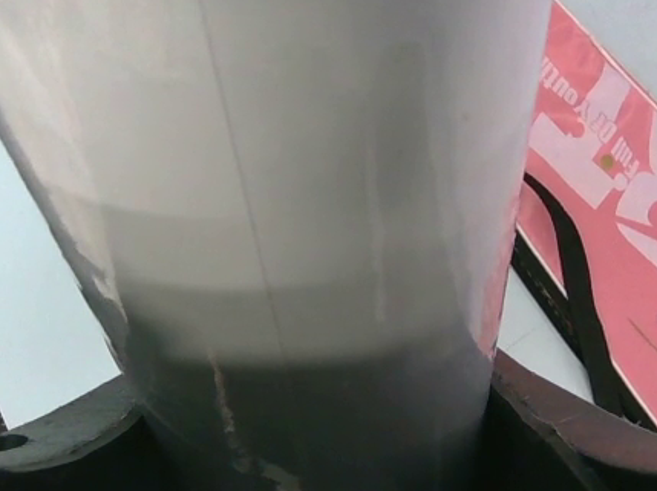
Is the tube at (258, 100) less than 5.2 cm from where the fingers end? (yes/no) No
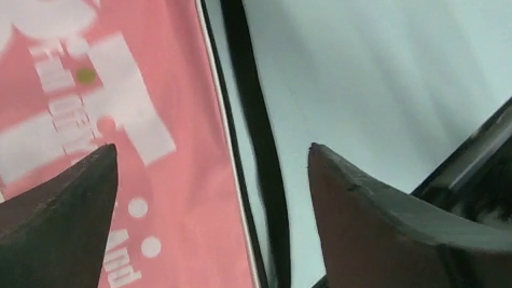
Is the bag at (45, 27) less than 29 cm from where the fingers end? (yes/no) Yes
